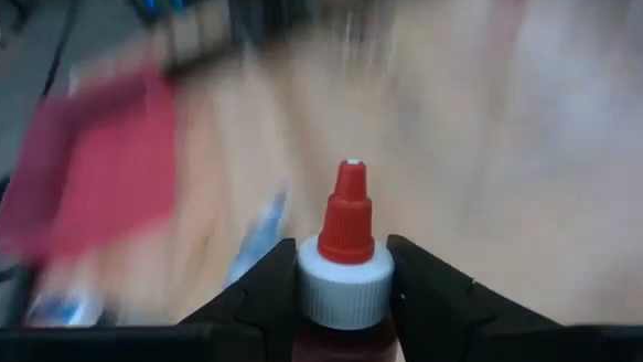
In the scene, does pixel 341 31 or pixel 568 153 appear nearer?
pixel 568 153

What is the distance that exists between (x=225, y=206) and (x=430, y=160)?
22.8 centimetres

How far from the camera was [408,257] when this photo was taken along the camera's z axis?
0.292ft

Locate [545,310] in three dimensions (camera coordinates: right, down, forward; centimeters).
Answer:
(16.5, 9.5, 26.2)

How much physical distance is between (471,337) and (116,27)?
354.8cm

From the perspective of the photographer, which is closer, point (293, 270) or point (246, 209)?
point (293, 270)

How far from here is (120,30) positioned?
2.826 metres

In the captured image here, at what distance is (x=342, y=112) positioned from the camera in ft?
1.467

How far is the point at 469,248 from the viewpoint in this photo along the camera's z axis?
304 millimetres

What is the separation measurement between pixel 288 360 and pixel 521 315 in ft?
0.163

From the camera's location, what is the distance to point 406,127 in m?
0.405

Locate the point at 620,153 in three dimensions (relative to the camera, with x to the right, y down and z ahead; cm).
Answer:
(26.5, -2.4, 32.2)

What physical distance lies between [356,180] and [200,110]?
19.24 inches

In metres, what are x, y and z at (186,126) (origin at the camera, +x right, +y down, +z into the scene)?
(-0.195, -0.079, 0.513)

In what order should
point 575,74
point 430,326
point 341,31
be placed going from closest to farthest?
point 430,326
point 575,74
point 341,31

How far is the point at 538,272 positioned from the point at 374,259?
249 mm

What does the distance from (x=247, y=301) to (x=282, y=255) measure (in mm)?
26

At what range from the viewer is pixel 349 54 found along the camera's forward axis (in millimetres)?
515

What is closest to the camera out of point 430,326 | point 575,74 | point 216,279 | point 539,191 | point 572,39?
point 430,326

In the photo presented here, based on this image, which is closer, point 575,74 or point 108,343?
point 108,343

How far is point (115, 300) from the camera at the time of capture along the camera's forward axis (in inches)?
14.26

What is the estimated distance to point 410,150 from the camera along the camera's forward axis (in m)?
0.384

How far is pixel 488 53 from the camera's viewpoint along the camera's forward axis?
0.445 m
